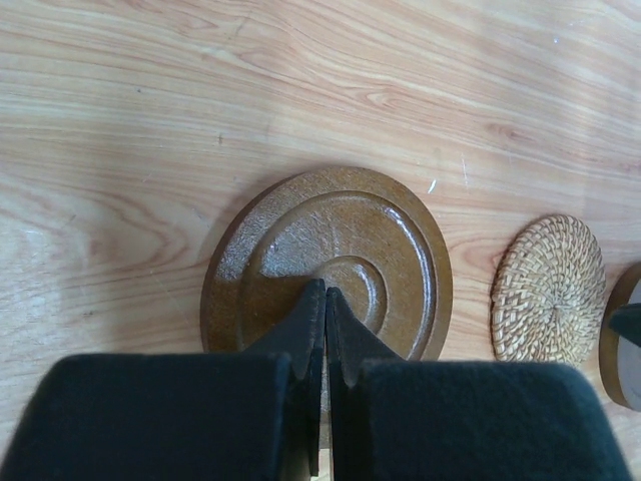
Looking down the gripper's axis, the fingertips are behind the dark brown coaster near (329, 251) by 1 centimeter.
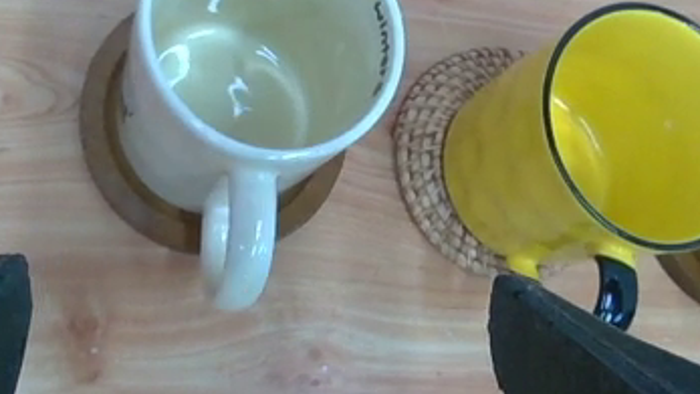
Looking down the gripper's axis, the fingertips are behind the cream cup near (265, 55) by 16 centimeters.
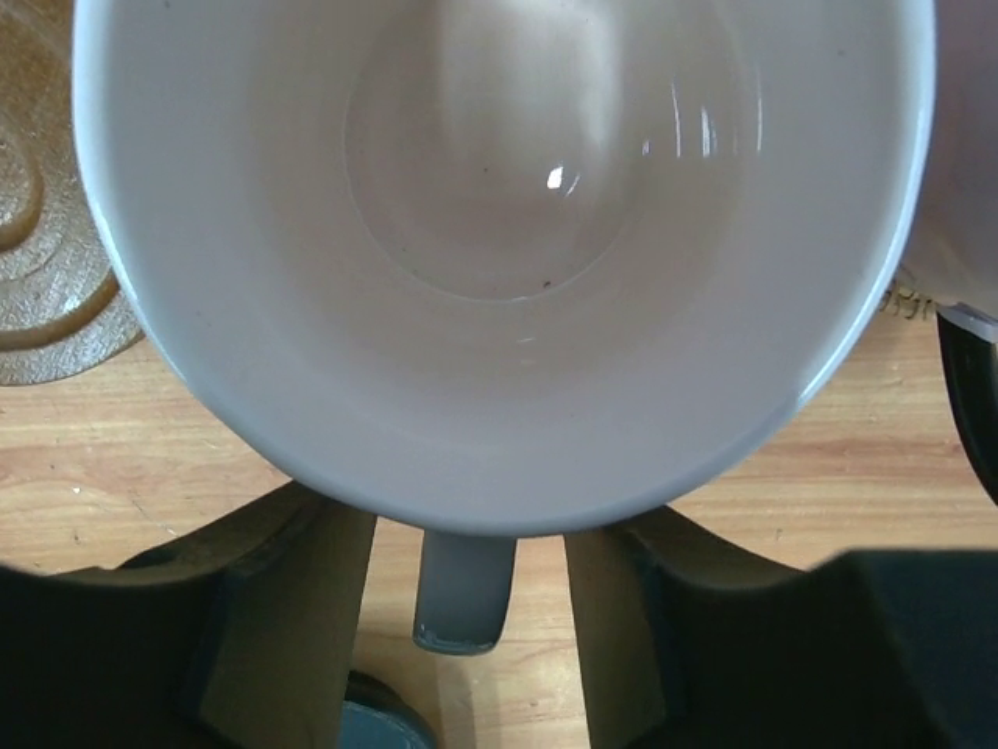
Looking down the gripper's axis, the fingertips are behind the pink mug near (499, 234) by 4 centimeters.
